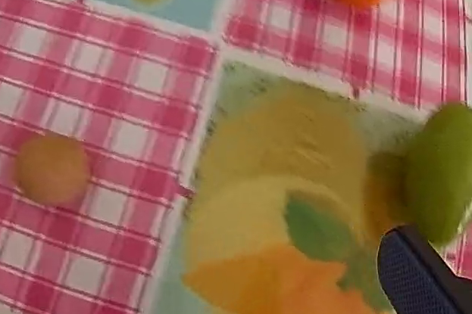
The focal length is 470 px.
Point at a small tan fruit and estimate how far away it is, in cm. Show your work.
Position in the image: (52, 167)
Endpoints: (12, 160), (92, 180)
Size in the image = √((92 - 12)² + (180 - 160)²) = 82 px
Actual size ≈ 2.8 cm
Distance = focal length · actual size / size in the image = 470 · 2.8 / 82 = 16.0 cm
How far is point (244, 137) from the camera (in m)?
0.177
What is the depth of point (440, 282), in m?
0.078
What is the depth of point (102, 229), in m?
0.159
